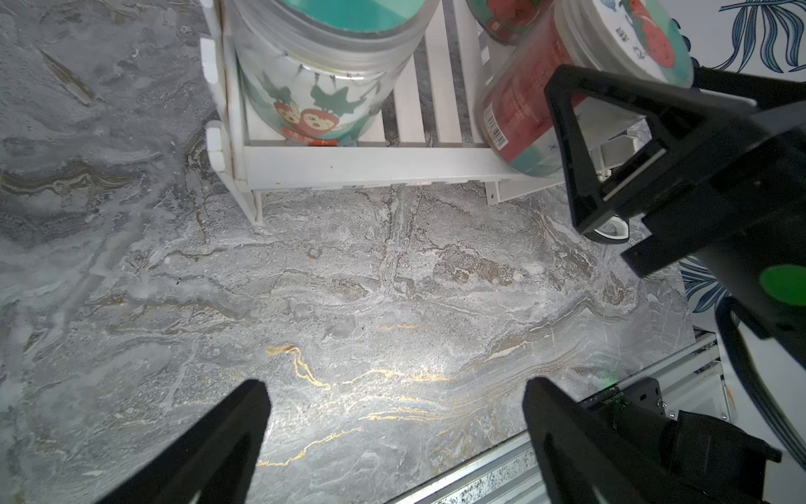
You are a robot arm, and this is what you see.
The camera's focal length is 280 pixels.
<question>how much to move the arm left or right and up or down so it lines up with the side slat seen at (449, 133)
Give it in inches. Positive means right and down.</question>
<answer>(+1.5, -2.3)</answer>
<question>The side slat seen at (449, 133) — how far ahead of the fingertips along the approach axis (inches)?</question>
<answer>6.1</answer>
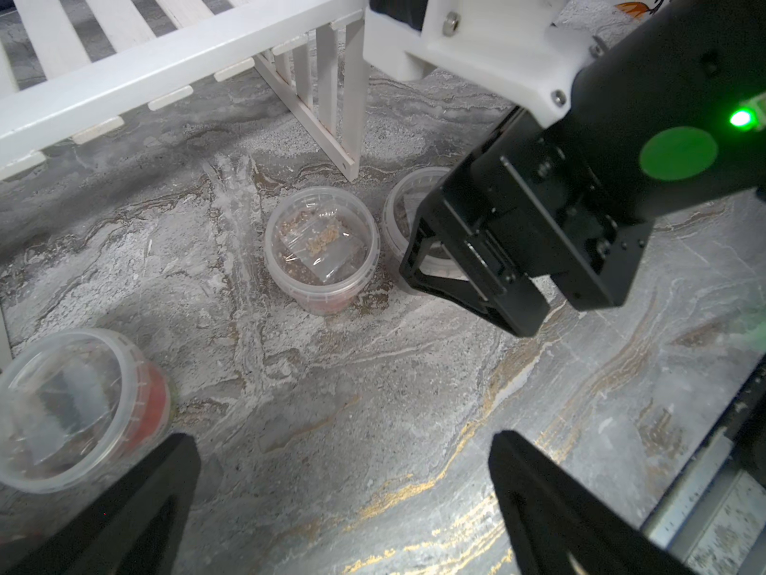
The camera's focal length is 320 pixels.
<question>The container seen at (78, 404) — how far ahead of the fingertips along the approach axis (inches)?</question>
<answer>1.9</answer>
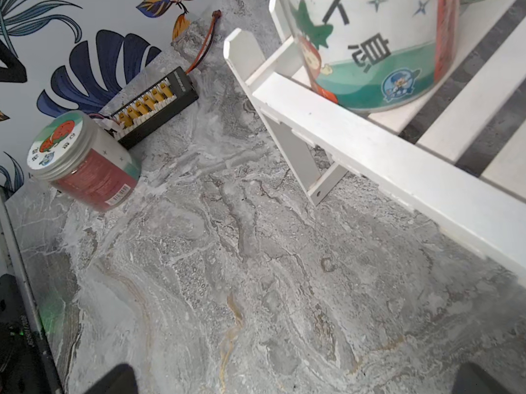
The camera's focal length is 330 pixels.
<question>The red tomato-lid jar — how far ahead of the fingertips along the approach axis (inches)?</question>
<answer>10.5</answer>
